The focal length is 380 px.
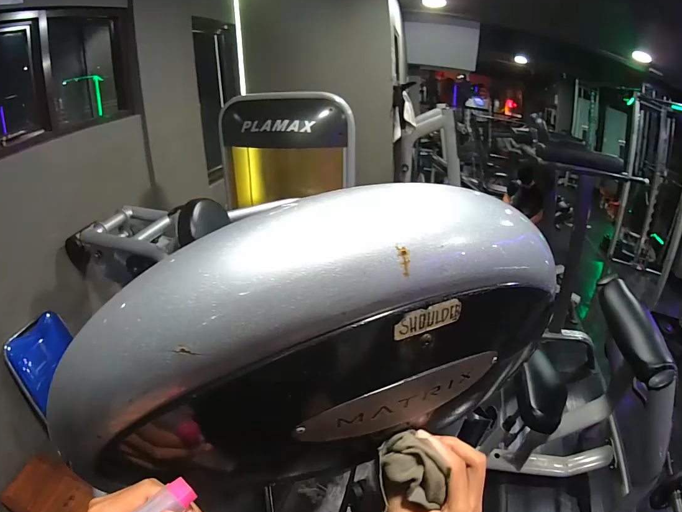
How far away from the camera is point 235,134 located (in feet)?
5.504

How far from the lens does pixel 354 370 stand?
40.2 cm

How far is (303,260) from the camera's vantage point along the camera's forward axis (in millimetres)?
197

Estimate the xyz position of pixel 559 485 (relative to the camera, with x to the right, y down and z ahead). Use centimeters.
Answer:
(116.7, 104.7, 141.8)

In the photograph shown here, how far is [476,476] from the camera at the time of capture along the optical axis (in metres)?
0.268

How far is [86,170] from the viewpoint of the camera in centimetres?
134.7

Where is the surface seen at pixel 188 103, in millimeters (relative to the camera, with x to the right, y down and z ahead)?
(-836, -915, 1975)

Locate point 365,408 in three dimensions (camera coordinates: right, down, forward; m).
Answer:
(0.019, 0.101, 0.242)

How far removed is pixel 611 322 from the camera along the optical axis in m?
1.343

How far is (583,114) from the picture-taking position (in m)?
5.617

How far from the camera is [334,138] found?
1.603 m

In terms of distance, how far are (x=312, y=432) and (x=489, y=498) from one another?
1672 millimetres

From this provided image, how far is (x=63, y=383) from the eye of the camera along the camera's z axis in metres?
0.213
